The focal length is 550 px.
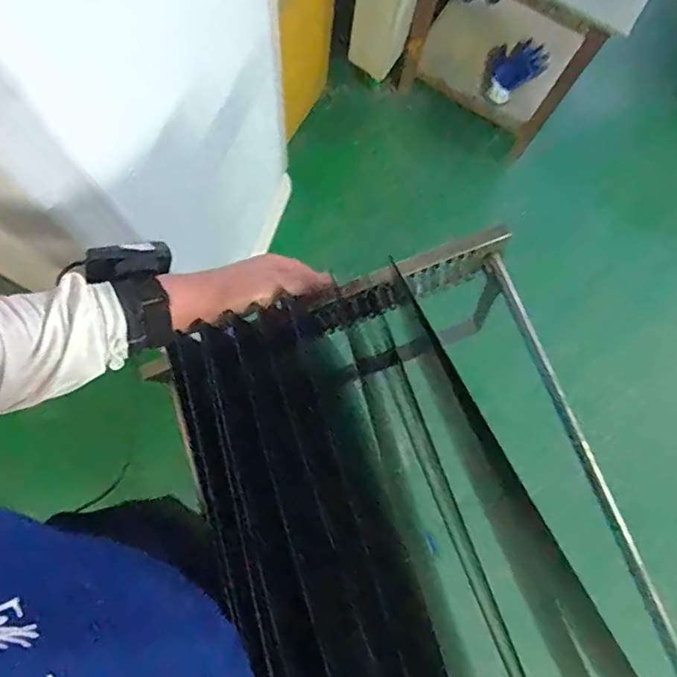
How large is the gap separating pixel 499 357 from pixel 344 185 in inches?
28.52

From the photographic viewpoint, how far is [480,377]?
1394 mm

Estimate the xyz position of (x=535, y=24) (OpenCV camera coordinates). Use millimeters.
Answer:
(540, -864, 1495)

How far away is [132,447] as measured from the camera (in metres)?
0.711

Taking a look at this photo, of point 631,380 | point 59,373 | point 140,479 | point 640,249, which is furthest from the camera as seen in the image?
point 631,380

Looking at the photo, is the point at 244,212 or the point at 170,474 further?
the point at 244,212

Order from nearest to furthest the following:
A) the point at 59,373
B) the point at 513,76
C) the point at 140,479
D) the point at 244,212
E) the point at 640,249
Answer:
the point at 59,373 → the point at 140,479 → the point at 244,212 → the point at 513,76 → the point at 640,249

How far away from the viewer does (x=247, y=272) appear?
1.579 feet

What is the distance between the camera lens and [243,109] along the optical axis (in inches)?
35.16

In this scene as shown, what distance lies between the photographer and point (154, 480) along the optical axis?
0.699m

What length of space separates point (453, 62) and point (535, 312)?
948 mm

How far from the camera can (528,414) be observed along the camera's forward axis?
1.337 m

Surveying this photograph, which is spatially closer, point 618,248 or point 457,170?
point 457,170

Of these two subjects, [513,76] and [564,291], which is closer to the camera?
[513,76]

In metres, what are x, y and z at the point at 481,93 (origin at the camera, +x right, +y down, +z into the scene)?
(0.387, -0.664, 1.476)

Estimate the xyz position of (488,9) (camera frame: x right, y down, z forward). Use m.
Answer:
(0.411, -0.903, 1.490)

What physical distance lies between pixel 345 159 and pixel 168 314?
133.2 cm

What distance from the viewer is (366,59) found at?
4.423ft

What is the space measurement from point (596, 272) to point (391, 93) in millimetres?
1043

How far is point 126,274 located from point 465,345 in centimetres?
107.1

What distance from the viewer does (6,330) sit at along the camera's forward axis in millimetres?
385

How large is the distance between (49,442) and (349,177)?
1.254 metres

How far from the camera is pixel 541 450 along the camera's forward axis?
1.305 m
